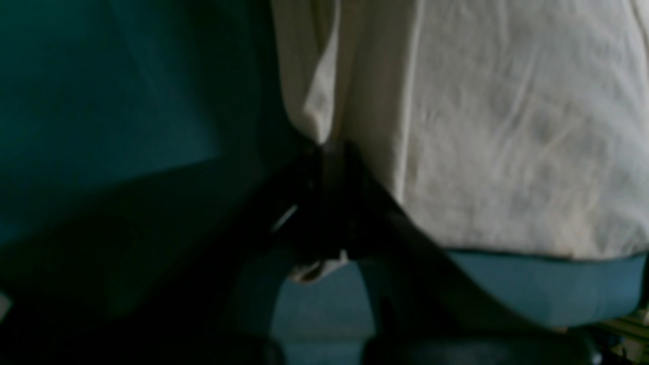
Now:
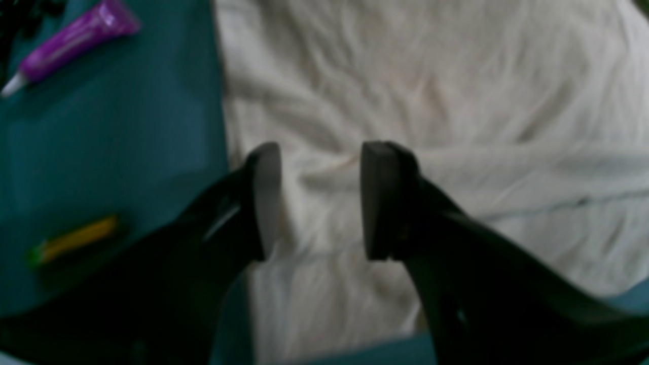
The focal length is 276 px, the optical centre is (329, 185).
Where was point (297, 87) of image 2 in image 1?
out of view
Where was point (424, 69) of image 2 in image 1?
out of view
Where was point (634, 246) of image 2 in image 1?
out of view
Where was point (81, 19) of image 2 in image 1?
out of view
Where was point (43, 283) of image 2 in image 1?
out of view
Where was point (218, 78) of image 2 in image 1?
out of view
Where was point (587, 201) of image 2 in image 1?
out of view
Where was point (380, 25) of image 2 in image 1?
out of view
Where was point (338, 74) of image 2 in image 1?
out of view
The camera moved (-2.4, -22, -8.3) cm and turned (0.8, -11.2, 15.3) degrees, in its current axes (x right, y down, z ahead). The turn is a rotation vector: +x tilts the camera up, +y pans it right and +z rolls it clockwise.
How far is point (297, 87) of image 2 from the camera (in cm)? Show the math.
Match in image 1: out of view, so can't triangulate
Depth: about 18.4 cm
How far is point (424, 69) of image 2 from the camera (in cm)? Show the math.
Match in image 1: out of view, so can't triangulate
Depth: about 20.4 cm
